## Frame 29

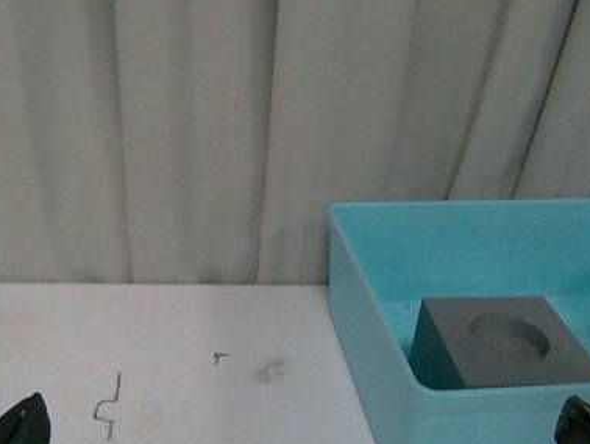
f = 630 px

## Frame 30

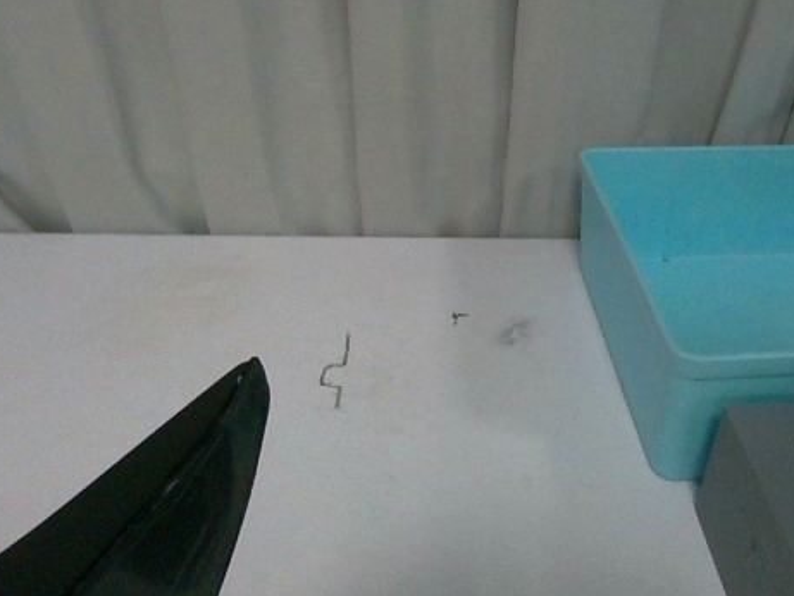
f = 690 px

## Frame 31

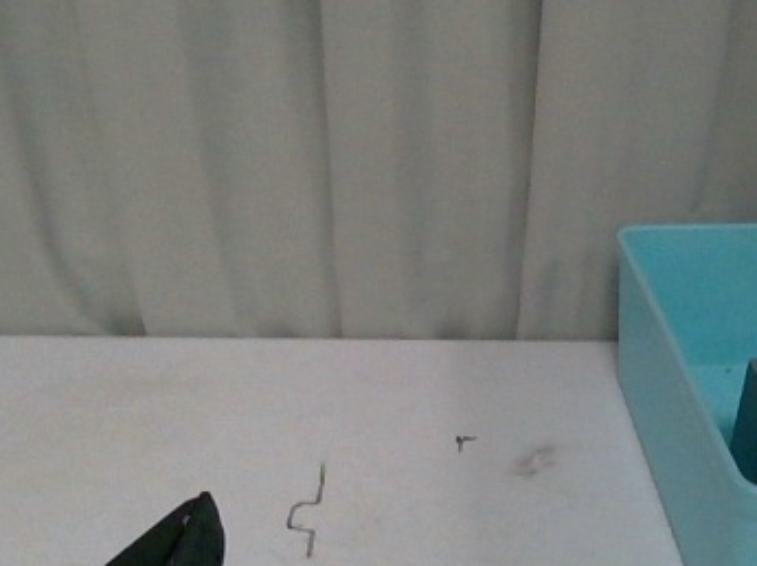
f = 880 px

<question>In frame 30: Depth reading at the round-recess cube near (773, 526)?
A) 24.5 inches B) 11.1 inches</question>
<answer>B</answer>
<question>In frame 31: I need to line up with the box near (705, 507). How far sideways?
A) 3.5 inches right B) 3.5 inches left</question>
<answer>A</answer>
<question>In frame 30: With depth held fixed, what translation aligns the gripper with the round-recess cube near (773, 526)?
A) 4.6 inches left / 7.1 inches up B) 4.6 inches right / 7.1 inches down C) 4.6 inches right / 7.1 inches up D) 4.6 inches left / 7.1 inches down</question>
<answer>B</answer>
